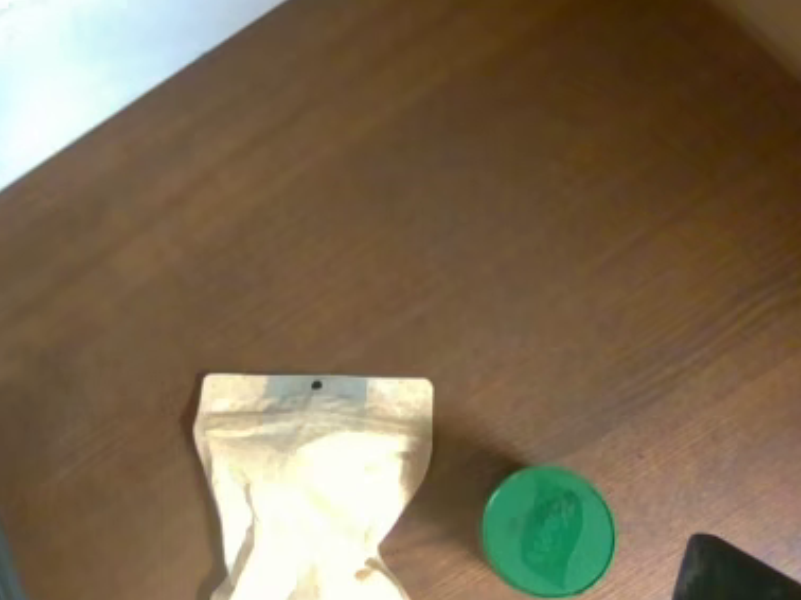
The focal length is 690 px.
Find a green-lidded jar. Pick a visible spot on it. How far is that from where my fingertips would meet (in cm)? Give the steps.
Where the fingertips would meet: pixel (323, 572), depth: about 9.5 cm
Green-lidded jar: pixel (549, 533), depth: about 34.7 cm
Ahead = object depth - fingertip depth = 34.7 - 9.5 = 25.2 cm
Right of the fingertips: about 11.4 cm
Down from the fingertips: about 7.3 cm
Straight-line distance = sqrt(ahead^2 + right^2 + down^2) = sqrt(25.2^2 + 11.4^2 + 7.3^2) = 28.6 cm
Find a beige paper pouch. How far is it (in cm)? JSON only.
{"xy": [314, 439], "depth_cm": 43.1}
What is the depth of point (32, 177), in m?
0.570
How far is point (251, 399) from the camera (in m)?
0.467
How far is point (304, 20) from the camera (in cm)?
56.6
